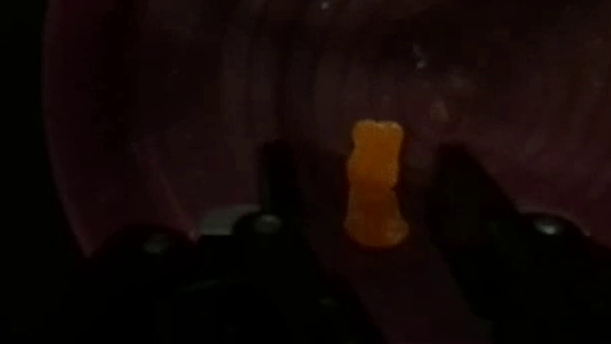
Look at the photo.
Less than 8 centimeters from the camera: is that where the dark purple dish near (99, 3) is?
no
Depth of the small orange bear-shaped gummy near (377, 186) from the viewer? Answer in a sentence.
The camera is 17.2 centimeters from the small orange bear-shaped gummy near (377, 186).
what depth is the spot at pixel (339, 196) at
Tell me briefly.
Around 18.1 centimeters.
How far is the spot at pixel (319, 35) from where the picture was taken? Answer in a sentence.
That's 16.3 centimeters.
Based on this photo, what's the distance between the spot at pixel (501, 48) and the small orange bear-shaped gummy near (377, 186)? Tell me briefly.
Around 4.1 centimeters.
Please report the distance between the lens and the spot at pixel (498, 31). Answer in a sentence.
I'd say 16.5 centimeters.
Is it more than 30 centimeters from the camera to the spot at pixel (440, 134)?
no
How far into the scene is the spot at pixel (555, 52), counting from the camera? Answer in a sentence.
It's 16.8 centimeters away.
